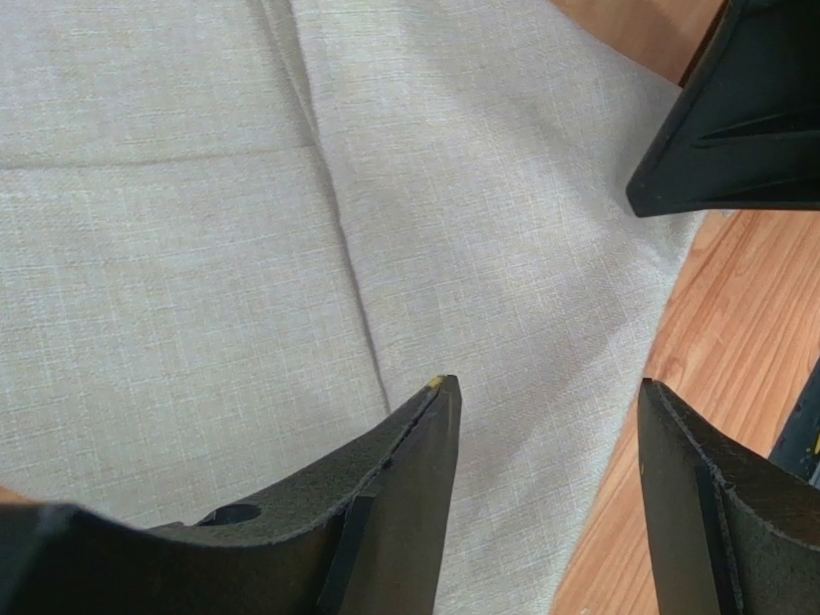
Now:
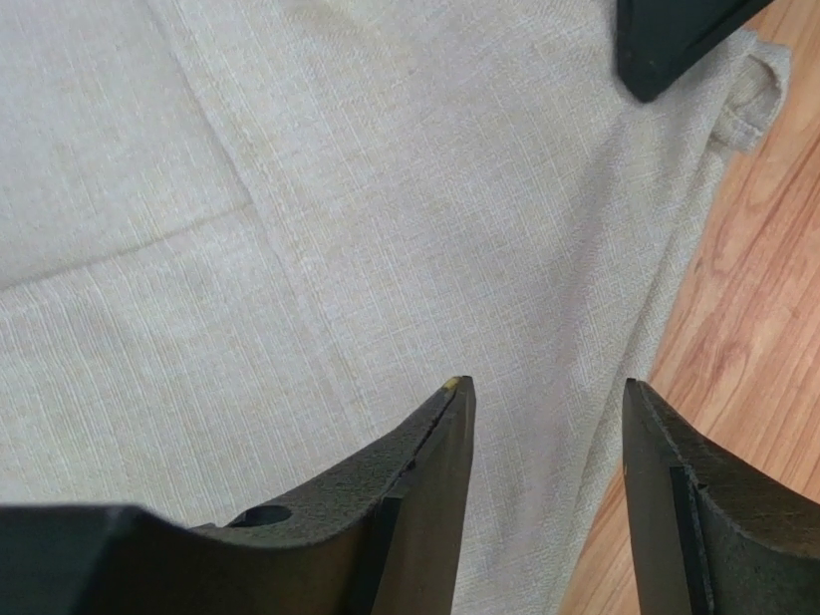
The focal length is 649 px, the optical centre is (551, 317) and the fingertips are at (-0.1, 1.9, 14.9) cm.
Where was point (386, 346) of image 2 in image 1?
[399, 320]
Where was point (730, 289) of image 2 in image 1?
[675, 314]
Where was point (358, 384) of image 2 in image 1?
[362, 350]
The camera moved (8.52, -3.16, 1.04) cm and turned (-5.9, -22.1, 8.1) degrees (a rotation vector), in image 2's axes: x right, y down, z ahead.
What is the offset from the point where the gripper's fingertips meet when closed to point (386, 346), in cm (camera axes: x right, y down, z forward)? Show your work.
Match in image 1: (399, 320)
Lens distortion: small
Corrected for the turn = (399, 320) rotated by (5.9, 22.1, -8.1) degrees = (649, 256)
Disparity in x = 649 - 386 = 263 px
Pixels from centre = 649 - 551 = 98 px
Depth = (focal length × move right - pixels from centre × move ahead) / disparity = (649 × 8.52 - 98 × 1.04) / 263 = (5529.48 - 101.92) / 263 = 5427.56 / 263 = 20.6 cm
Right of the camera = (x - centre x) × depth / focal length = (386 - 551) × 20.6 / 649 = -5.2 cm
Down from the camera = (y - centre y) × depth / focal length = (346 - 317) × 20.6 / 649 = 0.9 cm
From the fingertips = (right, down, depth) - fingertips = (-5.2, 0.9, 20.6) - (-0.1, 1.9, 14.9) = (-5.1, -1.0, 5.7) cm
Between the fingers? no
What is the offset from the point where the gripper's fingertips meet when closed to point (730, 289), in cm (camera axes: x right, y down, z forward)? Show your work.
Match in image 1: (675, 314)
Lens distortion: small
Corrected for the turn = (675, 314) rotated by (5.9, 22.1, -8.1) degrees = (965, 199)
Disparity in x = 965 - 730 = 235 px
Pixels from centre = 965 - 551 = 414 px
Depth = (focal length × move right - pixels from centre × move ahead) / disparity = (649 × 8.52 - 414 × 1.04) / 235 = (5529.48 - 430.56) / 235 = 5098.92 / 235 = 21.7 cm
Right of the camera = (x - centre x) × depth / focal length = (730 - 551) × 21.7 / 649 = 6.0 cm
Down from the camera = (y - centre y) × depth / focal length = (289 - 317) × 21.7 / 649 = -0.9 cm
From the fingertips = (right, down, depth) - fingertips = (6.0, -0.9, 21.7) - (-0.1, 1.9, 14.9) = (6.1, -2.8, 6.8) cm
Between the fingers? no
